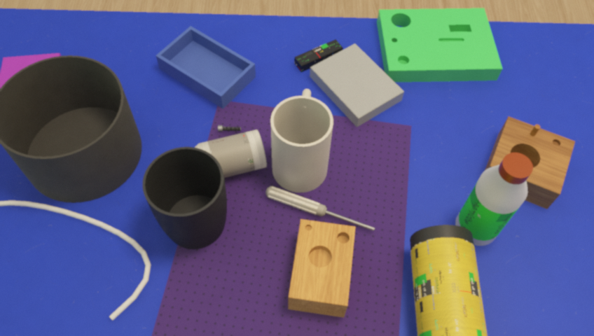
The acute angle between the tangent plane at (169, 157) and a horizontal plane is 90 degrees.
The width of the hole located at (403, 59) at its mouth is 1.6 cm.
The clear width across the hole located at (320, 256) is 2.5 cm.
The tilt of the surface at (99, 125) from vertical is 90 degrees.
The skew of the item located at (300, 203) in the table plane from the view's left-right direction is 22 degrees.
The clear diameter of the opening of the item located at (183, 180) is 7.9 cm.
